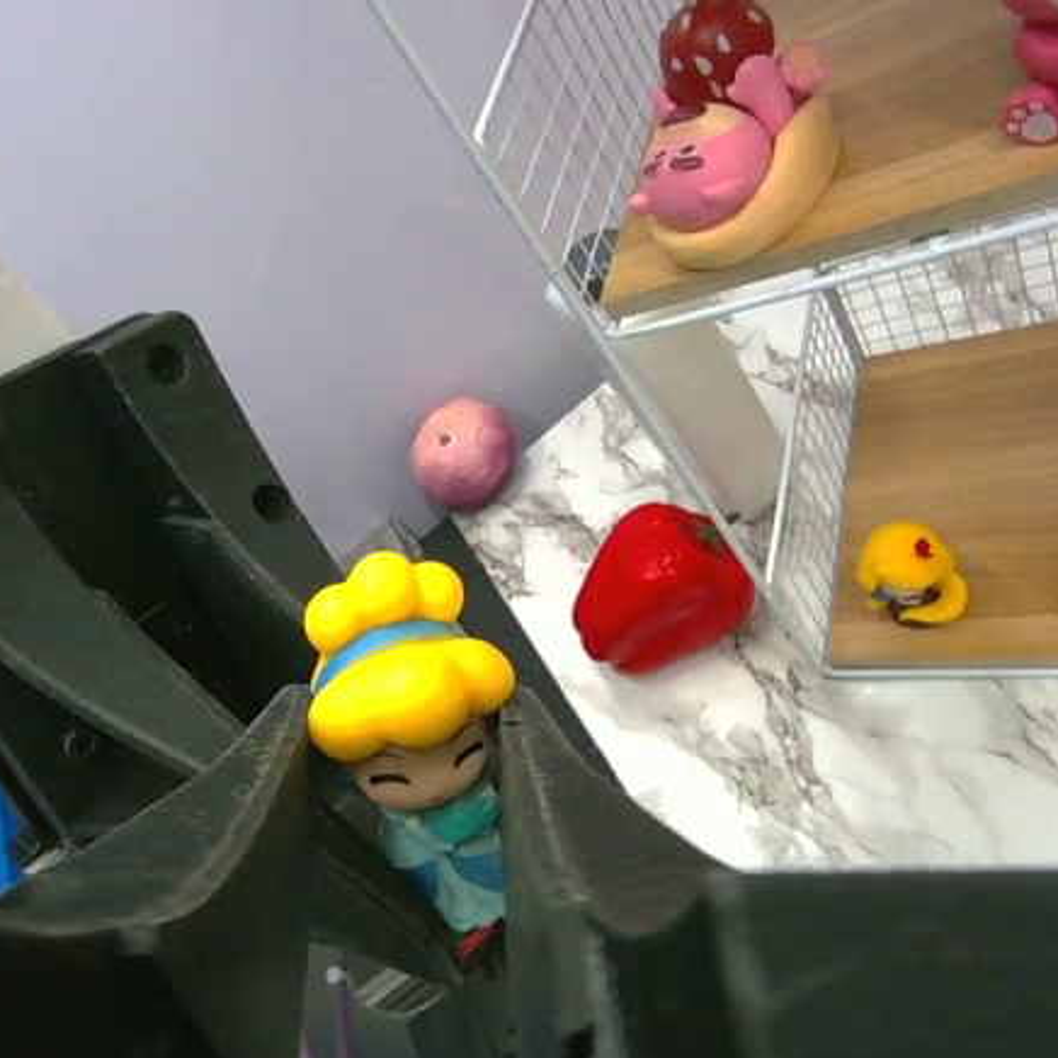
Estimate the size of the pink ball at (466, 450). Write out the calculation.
Actual span ≈ 7.6 cm
Endpoints: (425, 492), (504, 413)
Apparent span = √((504 − 425)² + (492 − 413)²) = 112 px
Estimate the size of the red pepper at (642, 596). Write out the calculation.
Actual span ≈ 9.0 cm
Endpoints: (580, 638), (725, 541)
Apparent span = √((725 − 580)² + (638 − 541)²) = 174 px
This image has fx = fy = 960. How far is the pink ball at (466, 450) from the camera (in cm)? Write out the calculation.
Distance = focal length × actual span / apparent span = 960 × 7.6 / 112 = 65.1 cm
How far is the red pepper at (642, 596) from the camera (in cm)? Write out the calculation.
Distance = focal length × actual span / apparent span = 960 × 9.0 / 174 = 49.7 cm
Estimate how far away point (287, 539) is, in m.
0.176
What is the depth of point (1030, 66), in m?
0.217
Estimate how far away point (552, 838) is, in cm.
8.8
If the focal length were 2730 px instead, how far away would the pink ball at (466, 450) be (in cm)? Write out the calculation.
Distance = focal length × actual span / apparent span = 2730 × 7.6 / 112 = 185.2 cm
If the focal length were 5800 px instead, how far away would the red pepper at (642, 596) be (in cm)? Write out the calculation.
Distance = focal length × actual span / apparent span = 5800 × 9.0 / 174 = 300.0 cm
